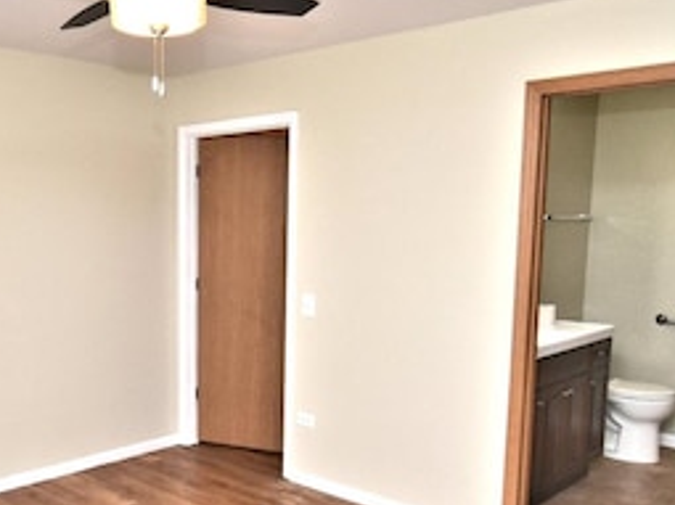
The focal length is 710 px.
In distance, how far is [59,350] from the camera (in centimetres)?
399

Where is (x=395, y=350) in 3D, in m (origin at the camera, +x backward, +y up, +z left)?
(-3.77, -0.53, -0.27)

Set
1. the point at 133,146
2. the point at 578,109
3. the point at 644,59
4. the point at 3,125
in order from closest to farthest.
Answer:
the point at 644,59 < the point at 3,125 < the point at 133,146 < the point at 578,109

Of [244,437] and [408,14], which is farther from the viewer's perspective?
[244,437]

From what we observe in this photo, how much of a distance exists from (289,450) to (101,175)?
6.63ft

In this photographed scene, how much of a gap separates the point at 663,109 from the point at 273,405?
3198mm

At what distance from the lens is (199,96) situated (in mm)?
4472

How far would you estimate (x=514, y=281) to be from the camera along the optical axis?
3.42 metres

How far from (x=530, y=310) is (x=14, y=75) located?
290cm

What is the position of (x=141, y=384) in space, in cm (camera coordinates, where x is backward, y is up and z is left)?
(-449, -89, 131)

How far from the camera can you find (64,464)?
13.2 feet

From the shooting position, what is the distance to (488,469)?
3.50m

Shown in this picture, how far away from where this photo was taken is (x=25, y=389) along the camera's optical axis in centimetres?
381

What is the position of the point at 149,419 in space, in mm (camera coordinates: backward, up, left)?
(-4554, -1133, 1281)

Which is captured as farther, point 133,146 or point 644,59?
point 133,146

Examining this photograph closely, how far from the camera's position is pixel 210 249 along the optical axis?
15.5 ft

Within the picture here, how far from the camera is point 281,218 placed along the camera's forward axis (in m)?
4.52

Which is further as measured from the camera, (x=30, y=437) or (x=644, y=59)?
(x=30, y=437)

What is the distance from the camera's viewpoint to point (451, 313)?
3.60 meters

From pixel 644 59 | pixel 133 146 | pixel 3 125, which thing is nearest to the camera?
pixel 644 59

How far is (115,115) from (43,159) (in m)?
0.58

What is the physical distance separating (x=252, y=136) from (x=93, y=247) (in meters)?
1.23

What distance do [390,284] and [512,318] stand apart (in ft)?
2.11
